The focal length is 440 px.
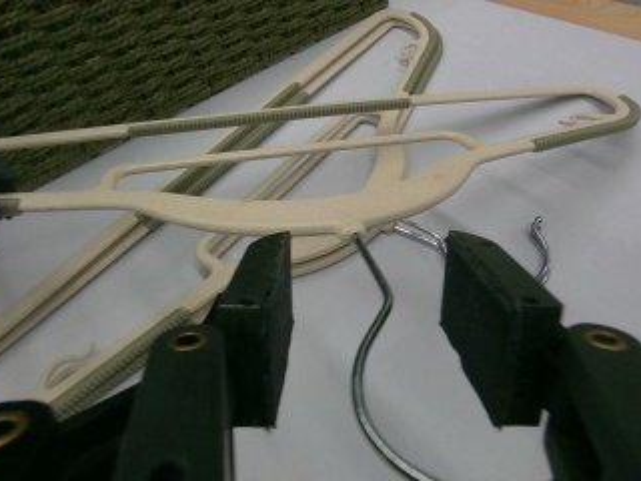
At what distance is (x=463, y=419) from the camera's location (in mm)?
160

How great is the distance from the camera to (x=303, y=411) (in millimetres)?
172

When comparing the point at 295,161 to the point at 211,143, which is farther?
the point at 211,143

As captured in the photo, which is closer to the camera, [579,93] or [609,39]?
[579,93]

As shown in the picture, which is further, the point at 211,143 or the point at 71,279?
the point at 211,143

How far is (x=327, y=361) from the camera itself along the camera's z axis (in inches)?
7.26

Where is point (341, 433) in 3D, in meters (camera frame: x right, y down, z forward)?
(0.008, 0.074, 0.164)

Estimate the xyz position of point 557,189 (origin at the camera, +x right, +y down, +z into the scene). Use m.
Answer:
(0.124, -0.027, 0.224)

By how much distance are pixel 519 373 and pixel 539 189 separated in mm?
180

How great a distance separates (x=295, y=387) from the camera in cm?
18.0

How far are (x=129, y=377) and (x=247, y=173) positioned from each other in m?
0.137

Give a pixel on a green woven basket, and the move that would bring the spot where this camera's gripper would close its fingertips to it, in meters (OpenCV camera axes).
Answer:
[111,49], offset (-0.147, -0.132, 0.171)

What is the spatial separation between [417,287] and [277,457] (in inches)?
3.68

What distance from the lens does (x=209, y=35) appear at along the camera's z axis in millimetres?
315

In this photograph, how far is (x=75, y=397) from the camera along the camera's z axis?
0.612ft

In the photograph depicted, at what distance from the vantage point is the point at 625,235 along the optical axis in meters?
0.199

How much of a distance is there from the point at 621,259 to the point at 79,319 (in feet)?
0.859

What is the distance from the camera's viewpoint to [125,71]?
0.295 metres
